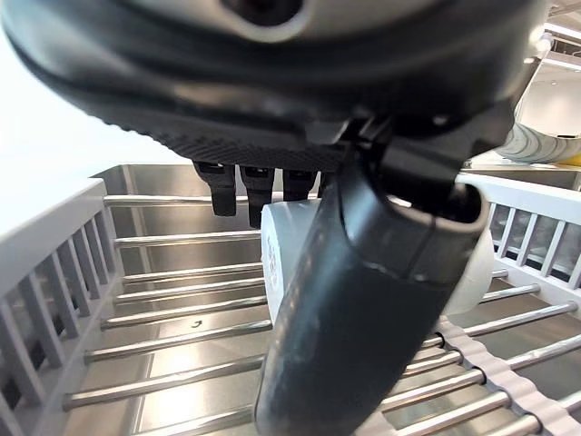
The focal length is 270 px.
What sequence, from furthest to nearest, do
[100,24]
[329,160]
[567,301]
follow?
[567,301] > [329,160] > [100,24]

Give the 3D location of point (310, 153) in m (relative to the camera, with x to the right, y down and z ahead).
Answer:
(0.002, -0.021, 0.078)

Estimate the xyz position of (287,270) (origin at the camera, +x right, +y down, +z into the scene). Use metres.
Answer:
(-0.006, 0.016, 0.107)

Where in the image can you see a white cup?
(285, 251)

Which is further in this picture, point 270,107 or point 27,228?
point 27,228

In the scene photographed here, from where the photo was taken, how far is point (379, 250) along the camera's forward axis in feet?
0.165

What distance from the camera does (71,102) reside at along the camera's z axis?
51mm

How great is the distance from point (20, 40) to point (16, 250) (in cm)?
7.8

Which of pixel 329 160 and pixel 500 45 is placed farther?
pixel 329 160

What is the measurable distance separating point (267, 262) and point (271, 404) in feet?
0.246

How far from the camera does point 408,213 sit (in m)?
0.050

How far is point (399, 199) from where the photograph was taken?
61mm

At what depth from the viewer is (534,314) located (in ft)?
0.530

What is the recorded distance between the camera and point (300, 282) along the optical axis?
62 millimetres

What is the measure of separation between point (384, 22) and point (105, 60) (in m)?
0.045

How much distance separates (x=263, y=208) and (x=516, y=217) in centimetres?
22.9

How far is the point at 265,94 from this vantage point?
0.163 ft

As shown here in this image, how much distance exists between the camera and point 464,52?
0.044 m
